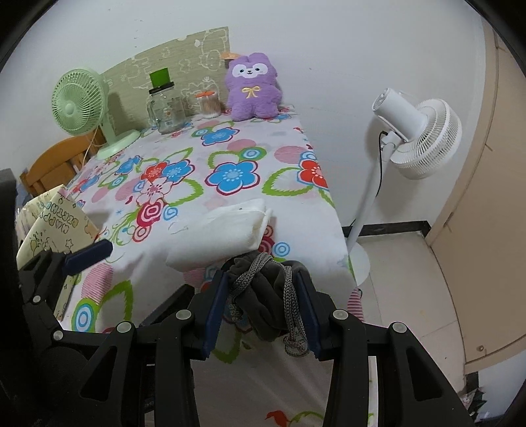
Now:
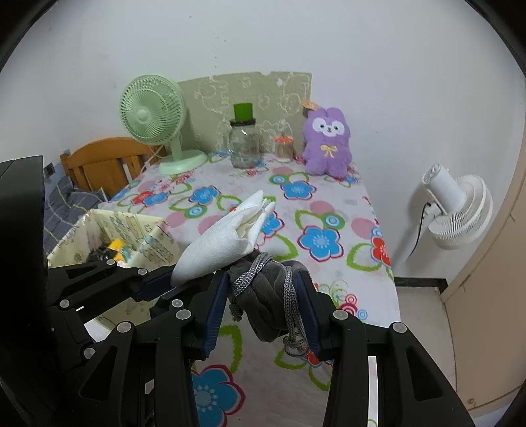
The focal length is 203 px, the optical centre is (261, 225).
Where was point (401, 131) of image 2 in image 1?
[339, 63]
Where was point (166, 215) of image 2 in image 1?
[94, 193]
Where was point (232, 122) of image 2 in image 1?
[150, 90]
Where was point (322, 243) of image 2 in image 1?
[233, 176]
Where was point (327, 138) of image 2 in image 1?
[248, 80]
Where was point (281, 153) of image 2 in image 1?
[207, 109]
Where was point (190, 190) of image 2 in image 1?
[118, 165]
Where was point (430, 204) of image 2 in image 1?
[386, 133]
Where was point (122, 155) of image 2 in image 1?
[70, 156]
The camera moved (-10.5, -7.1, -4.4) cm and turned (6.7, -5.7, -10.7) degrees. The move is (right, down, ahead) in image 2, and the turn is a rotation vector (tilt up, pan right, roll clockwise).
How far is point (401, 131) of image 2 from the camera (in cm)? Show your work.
In image 1: (339, 63)
Lens distortion: too large to triangulate
Depth by eye ≈ 50.4 cm
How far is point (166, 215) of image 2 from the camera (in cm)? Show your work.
In image 1: (94, 193)
Lens distortion: too large to triangulate
Depth by eye ≈ 41.6 cm
